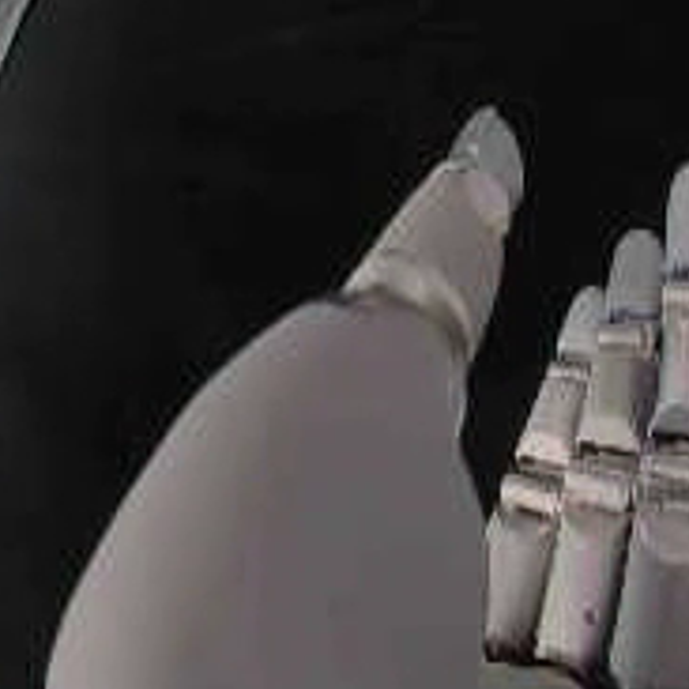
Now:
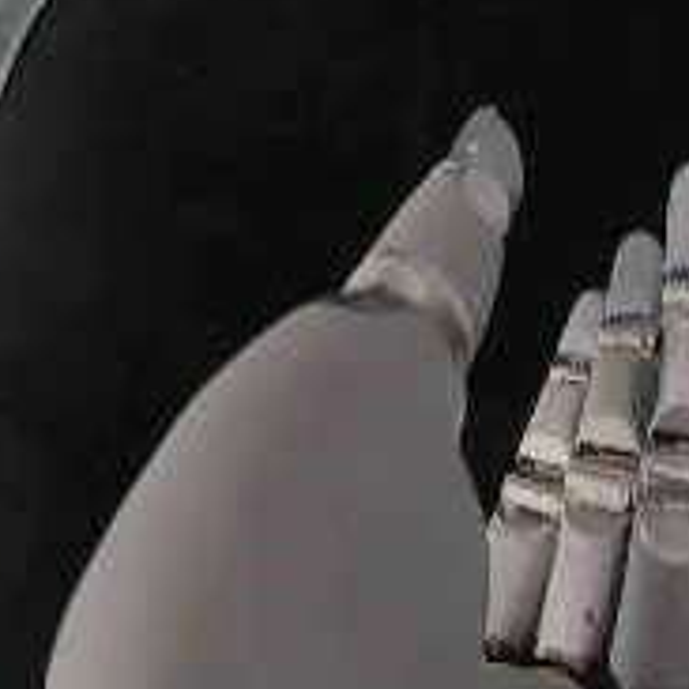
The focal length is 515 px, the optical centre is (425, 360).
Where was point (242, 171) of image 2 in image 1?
[247, 134]
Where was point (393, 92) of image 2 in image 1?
[398, 58]
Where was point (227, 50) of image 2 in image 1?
[233, 14]
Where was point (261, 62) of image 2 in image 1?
[267, 26]
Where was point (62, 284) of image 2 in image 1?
[67, 246]
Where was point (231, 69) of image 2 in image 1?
[236, 33]
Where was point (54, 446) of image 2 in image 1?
[60, 405]
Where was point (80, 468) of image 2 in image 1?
[86, 427]
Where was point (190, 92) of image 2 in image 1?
[195, 55]
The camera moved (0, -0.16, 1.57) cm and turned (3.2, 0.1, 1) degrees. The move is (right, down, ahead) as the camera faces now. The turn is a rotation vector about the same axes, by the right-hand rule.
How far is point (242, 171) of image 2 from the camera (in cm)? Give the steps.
Match in image 1: (247, 134)
Lens distortion: too large to triangulate
Depth by eye: about 84.6 cm
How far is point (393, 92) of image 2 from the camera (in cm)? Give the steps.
Match in image 1: (398, 58)
Lens distortion: too large to triangulate
Depth by eye: about 83.4 cm
